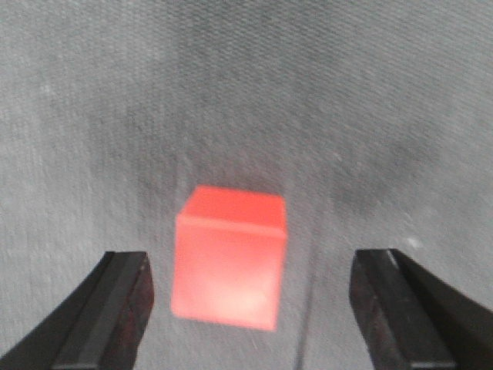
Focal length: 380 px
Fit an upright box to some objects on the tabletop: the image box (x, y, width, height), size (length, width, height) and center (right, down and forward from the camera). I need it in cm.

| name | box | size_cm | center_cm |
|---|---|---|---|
| red cube | [171, 186, 116, 145] | [3.4, 3.2, 3.1] | [-0.5, 2.2, 12.9] |

